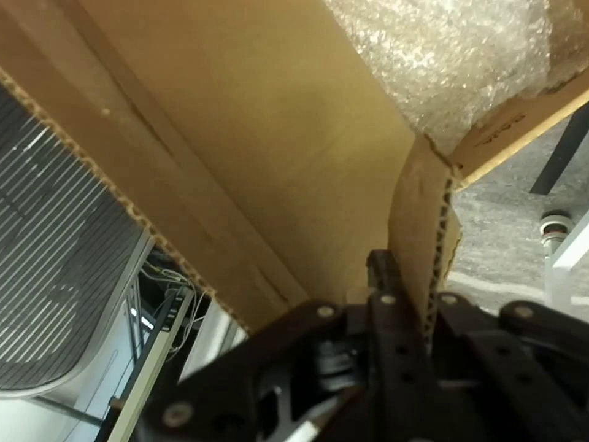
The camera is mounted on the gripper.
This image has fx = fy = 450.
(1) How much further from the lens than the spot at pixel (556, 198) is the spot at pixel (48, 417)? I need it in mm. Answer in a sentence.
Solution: Along the optical axis, the spot at pixel (48, 417) is offset behind the spot at pixel (556, 198) by 1109 mm.
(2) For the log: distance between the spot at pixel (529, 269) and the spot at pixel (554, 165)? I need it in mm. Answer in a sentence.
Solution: The estimated distance from the spot at pixel (554, 165) to the spot at pixel (529, 269) is 476 mm.
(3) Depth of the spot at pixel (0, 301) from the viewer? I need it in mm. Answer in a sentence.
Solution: The spot at pixel (0, 301) is at a depth of 551 mm.
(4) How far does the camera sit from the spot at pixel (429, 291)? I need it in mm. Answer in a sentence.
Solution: The spot at pixel (429, 291) has a depth from the camera of 118 mm.
